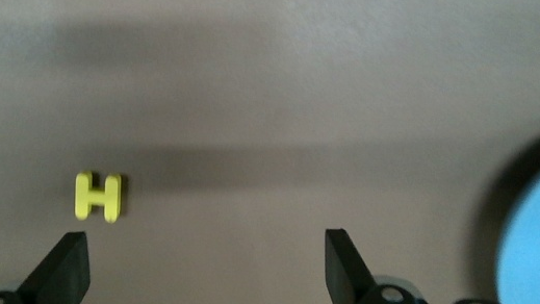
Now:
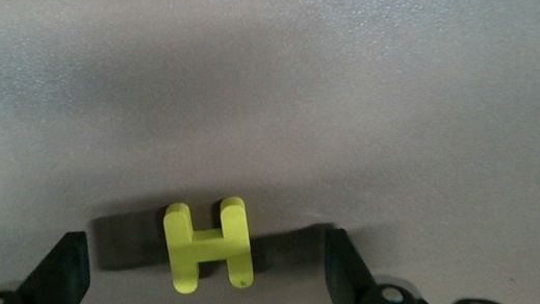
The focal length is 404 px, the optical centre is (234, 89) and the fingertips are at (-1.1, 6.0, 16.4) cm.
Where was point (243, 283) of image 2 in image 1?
[111, 219]
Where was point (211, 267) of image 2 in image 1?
[97, 208]
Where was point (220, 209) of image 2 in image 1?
[106, 179]
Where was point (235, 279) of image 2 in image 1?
[107, 216]
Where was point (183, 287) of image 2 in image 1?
[80, 216]
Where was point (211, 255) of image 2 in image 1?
[97, 201]
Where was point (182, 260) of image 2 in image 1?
[81, 201]
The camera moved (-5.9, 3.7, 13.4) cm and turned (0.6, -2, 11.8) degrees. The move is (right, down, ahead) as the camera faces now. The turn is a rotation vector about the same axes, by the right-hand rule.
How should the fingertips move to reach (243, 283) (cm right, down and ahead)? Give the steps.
Match in image 1: (111, 219)
Lens distortion: small
Corrected for the turn = (111, 219) rotated by (-0.6, 2, -11.8) degrees = (155, 243)
Disparity in x = 155 - 243 = -88 px
Pixels from centre = 155 - 234 = -79 px
Depth = (focal length × move right - pixels from centre × move ahead) / disparity = (404 × (-5.9) - (-79) × 13.4) / (-88) = (-2383.6 - (-1058.6)) / (-88) = -1325 / (-88) = 15.1 cm
Right of the camera = (x - centre x) × depth / focal length = (243 - 234) × 15.1 / 404 = 0.3 cm
Down from the camera = (y - centre y) × depth / focal length = (283 - 89) × 15.1 / 404 = 7.3 cm
Offset = (right, down, depth) - fingertips = (0.3, 7.3, 15.1) - (-1.1, 6.0, 16.4) = (1.4, 1.3, -1.3) cm
Is that point where the fingertips would close? maybe
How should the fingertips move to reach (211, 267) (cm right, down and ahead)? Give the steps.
Match in image 1: (97, 208)
Lens distortion: small
Corrected for the turn = (97, 208) rotated by (-0.6, 2, -11.8) degrees = (139, 235)
Disparity in x = 139 - 211 = -72 px
Pixels from centre = 139 - 234 = -95 px
Depth = (focal length × move right - pixels from centre × move ahead) / disparity = (404 × (-5.9) - (-95) × 13.4) / (-72) = (-2383.6 - (-1273)) / (-72) = -1110.6 / (-72) = 15.4 cm
Right of the camera = (x - centre x) × depth / focal length = (211 - 234) × 15.4 / 404 = -0.9 cm
Down from the camera = (y - centre y) × depth / focal length = (267 - 89) × 15.4 / 404 = 6.8 cm
Offset = (right, down, depth) - fingertips = (-0.9, 6.8, 15.4) - (-1.1, 6.0, 16.4) = (0.2, 0.8, -1.0) cm
Is that point where the fingertips would close? yes
